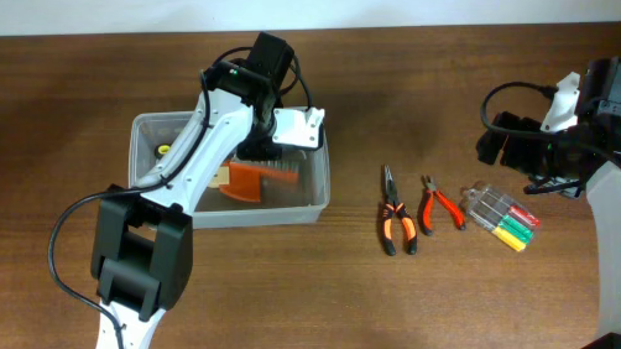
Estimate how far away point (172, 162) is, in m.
0.587
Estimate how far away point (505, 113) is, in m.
0.718
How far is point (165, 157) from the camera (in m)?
0.593
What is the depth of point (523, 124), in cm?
70.0
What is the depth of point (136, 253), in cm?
58.4
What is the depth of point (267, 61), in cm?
73.7
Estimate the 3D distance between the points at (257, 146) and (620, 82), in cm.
46.4
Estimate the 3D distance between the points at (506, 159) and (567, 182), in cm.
8.6
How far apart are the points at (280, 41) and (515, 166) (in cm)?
33.7
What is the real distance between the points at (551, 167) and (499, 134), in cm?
8.3
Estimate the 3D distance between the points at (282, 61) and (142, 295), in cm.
36.8
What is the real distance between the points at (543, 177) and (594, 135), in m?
0.169
